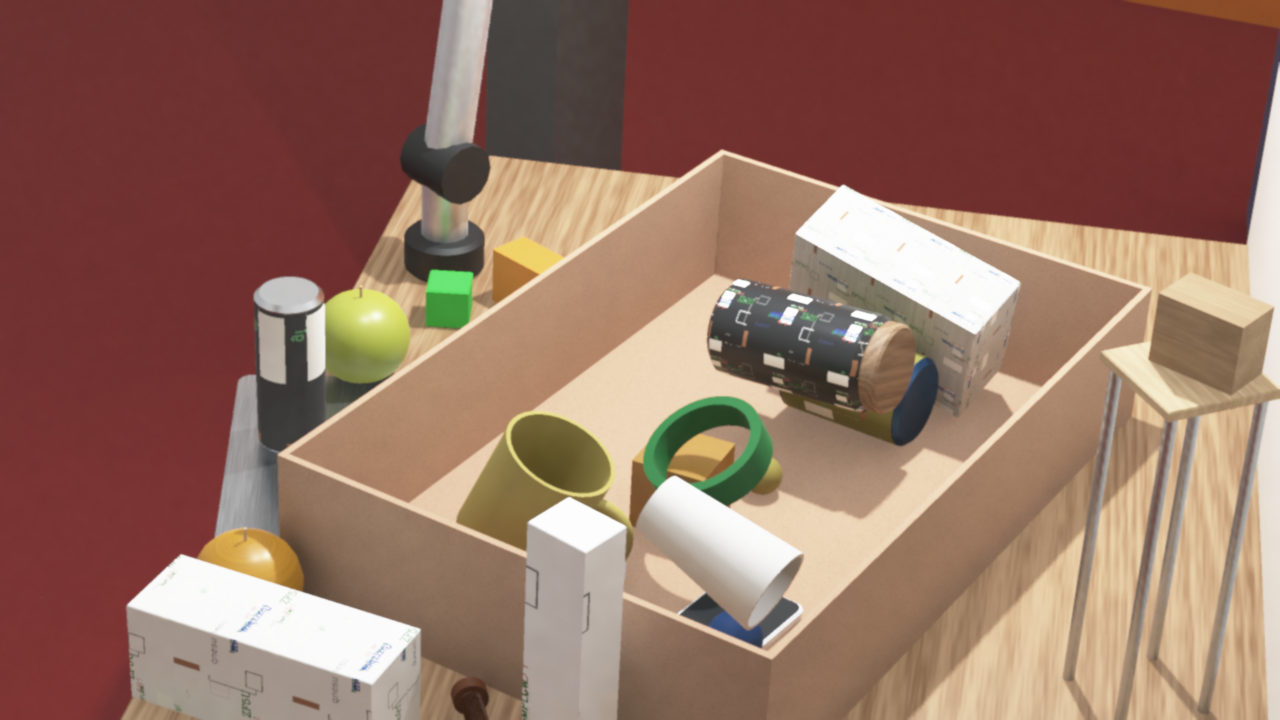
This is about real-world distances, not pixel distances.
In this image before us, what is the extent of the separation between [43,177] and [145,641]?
2.511 meters

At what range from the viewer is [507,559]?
1835mm

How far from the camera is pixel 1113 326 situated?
83.75 inches

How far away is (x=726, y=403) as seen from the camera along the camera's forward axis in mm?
2015

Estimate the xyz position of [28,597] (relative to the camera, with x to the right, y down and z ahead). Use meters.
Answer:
(-0.735, 0.285, 3.302)

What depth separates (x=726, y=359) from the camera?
2.134 m

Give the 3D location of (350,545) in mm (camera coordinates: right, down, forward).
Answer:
(-202, 129, 1916)

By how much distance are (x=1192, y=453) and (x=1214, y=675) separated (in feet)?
0.512

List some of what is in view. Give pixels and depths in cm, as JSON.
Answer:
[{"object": "box", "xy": [266, 651], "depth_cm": 179.6}]

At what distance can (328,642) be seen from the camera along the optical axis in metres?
1.806

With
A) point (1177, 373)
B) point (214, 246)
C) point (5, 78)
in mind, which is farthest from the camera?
point (5, 78)

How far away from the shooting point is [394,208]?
13.777ft

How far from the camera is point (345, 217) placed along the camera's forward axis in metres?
4.167

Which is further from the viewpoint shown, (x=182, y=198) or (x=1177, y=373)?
(x=182, y=198)

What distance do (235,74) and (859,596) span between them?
2.934m

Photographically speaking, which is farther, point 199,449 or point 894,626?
point 199,449

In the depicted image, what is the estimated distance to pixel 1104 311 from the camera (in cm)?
220.9
